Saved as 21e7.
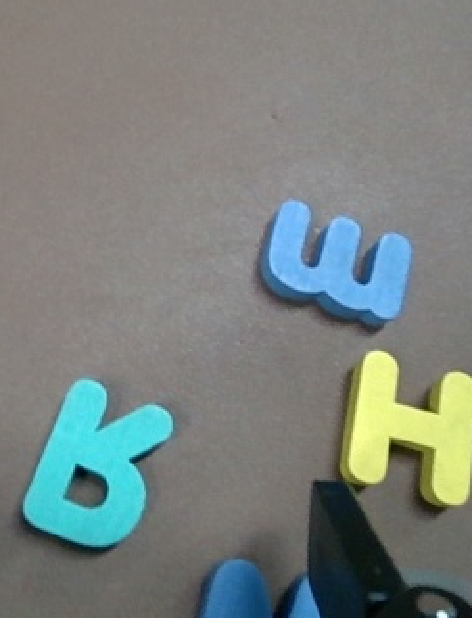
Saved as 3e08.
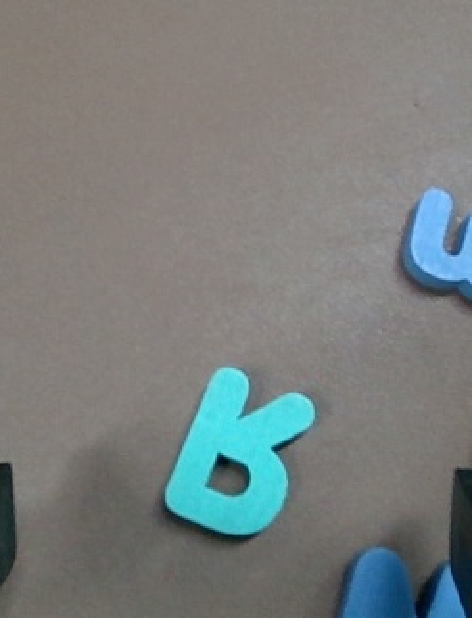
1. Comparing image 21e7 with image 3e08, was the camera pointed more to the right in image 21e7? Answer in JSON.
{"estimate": "yes"}
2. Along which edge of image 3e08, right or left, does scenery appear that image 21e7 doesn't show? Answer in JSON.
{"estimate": "left"}
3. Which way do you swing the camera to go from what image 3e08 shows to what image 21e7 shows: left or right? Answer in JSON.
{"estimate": "right"}
